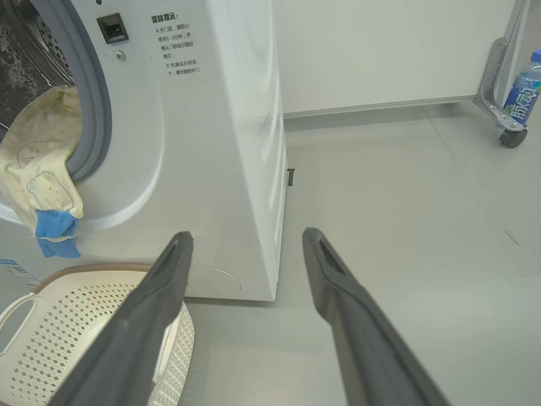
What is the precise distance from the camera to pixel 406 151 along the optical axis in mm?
836

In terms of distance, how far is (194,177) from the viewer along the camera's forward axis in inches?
12.50

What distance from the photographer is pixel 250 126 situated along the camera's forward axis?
0.330 m

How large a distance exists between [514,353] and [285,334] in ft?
1.164

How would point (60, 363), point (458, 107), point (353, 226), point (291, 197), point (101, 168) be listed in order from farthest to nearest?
point (458, 107)
point (291, 197)
point (353, 226)
point (60, 363)
point (101, 168)

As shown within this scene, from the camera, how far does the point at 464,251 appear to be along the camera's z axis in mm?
585

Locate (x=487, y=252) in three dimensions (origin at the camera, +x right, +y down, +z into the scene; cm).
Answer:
(43.5, 10.0, 57.6)

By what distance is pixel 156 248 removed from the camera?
0.427 m

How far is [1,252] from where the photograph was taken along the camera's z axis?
1.630ft

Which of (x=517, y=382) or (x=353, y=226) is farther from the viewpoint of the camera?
(x=353, y=226)

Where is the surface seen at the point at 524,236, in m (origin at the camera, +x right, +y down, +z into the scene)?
(0.528, 0.070, 0.595)

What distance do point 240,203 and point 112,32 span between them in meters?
0.214

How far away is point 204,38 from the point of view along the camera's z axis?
0.217 meters

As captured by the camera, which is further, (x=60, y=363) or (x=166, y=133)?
(x=60, y=363)

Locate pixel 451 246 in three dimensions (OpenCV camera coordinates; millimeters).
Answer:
(373, 90, 595)

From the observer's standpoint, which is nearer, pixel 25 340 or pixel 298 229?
pixel 25 340

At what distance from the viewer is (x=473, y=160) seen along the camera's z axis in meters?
0.778

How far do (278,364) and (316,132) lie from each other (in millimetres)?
731

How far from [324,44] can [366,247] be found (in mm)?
534

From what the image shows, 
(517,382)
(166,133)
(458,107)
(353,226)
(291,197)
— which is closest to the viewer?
(166,133)

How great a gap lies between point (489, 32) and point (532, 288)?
63.5 cm

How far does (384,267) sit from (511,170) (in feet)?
1.538

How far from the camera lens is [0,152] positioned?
0.366m
